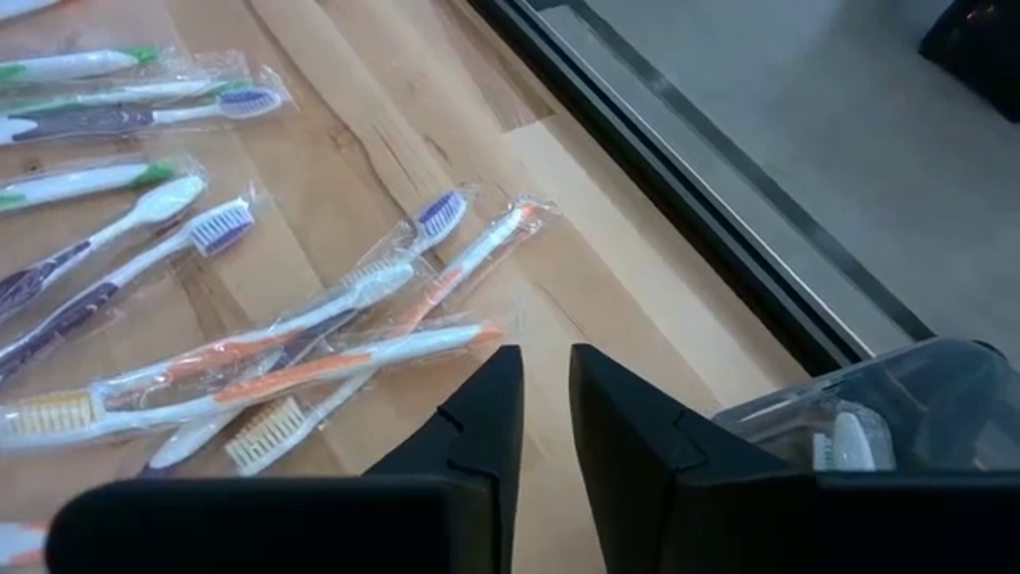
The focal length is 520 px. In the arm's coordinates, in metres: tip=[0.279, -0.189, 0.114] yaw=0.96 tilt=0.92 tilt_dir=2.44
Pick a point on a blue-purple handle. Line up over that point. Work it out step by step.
Blue-purple handle: pixel (86, 303)
Where the gripper would land: (500, 488)
Gap right in the picture ~ -0.178 m
Gap up in the picture ~ 0.067 m
Picture right, in the arm's axes = (cos(yaw), sin(yaw)) = (cos(0.96), sin(0.96)) = (0.574, 0.819)
Picture up, in the arm's axes = (-sin(yaw), cos(yaw)) = (-0.819, 0.574)
Move = gap right * picture right + gap up * picture up = -0.178 * (0.574, 0.819) + 0.067 * (-0.819, 0.574) = (-0.157, -0.107) m
Target = tip + move = (0.279, -0.189) + (-0.157, -0.107) = (0.122, -0.296) m
Distance to move = sqrt((-0.157)**2 + (-0.107)**2) = 0.190 m
Lined up before the move (within 0.02 m)? 0.190 >= 0.02, so no
